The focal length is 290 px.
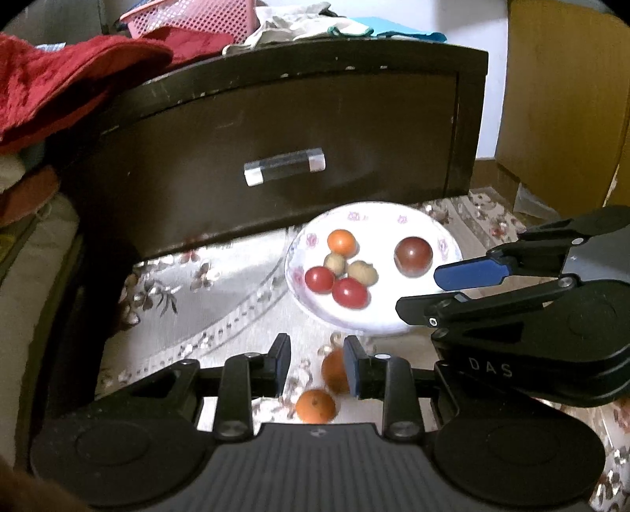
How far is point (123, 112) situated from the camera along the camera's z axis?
8.57 inches

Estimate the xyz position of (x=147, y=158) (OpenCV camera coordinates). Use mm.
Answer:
(-185, -125, 265)

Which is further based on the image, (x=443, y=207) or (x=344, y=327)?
(x=443, y=207)

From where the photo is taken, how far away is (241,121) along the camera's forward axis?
267mm

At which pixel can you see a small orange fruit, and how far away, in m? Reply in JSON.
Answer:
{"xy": [341, 241], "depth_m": 0.307}

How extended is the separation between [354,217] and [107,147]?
30.3 cm

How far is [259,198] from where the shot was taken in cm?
33.9

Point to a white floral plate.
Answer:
[417,232]

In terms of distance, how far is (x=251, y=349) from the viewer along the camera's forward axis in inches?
10.44

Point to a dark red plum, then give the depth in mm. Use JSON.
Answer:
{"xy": [413, 252], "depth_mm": 271}

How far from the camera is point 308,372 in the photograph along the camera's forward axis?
0.802 ft

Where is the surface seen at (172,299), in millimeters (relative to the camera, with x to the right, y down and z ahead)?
(-170, 32, 316)

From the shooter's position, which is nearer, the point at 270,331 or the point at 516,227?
the point at 270,331

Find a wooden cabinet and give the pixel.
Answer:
(571,98)

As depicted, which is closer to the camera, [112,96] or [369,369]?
[369,369]

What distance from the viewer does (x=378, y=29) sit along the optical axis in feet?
1.123

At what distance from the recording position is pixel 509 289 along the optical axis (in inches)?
10.59

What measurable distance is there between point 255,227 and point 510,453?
359mm

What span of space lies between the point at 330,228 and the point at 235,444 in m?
0.300

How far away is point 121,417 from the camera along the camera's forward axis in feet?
0.174

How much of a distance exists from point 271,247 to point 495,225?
29.7 centimetres
